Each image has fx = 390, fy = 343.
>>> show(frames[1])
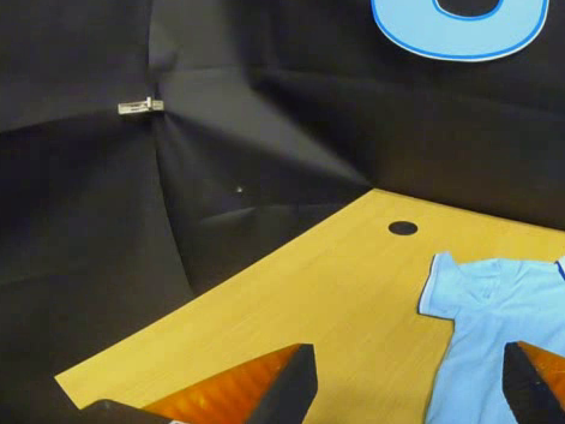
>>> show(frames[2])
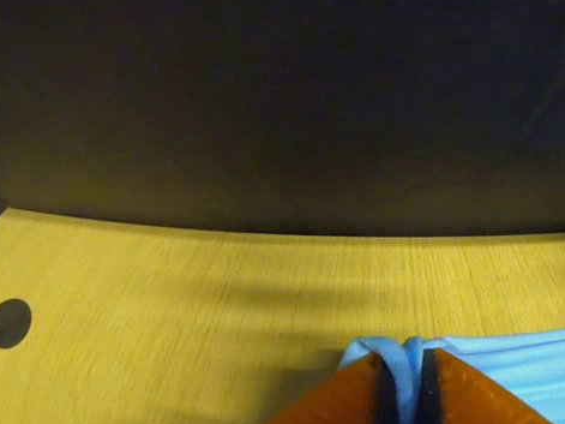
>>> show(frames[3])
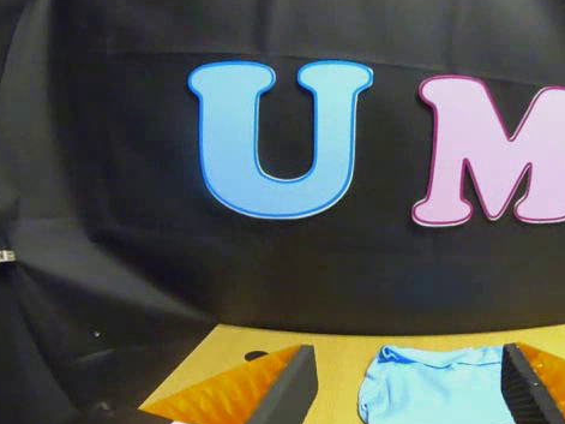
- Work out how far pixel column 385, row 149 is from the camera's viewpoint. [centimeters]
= 64.7
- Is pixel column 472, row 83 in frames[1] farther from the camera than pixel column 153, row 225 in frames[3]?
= no
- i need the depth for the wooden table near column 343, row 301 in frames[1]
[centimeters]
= 48.4
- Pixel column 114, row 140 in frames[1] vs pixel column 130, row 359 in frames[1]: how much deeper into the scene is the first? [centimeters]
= 29.0
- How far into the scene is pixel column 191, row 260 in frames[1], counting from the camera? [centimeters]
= 85.7
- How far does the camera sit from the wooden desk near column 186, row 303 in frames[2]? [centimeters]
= 23.6
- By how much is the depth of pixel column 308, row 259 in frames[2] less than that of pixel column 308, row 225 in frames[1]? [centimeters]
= 61.3
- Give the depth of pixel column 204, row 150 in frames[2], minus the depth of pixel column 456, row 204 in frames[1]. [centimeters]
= -46.7
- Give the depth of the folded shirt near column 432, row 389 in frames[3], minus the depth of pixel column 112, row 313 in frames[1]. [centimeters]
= -18.8
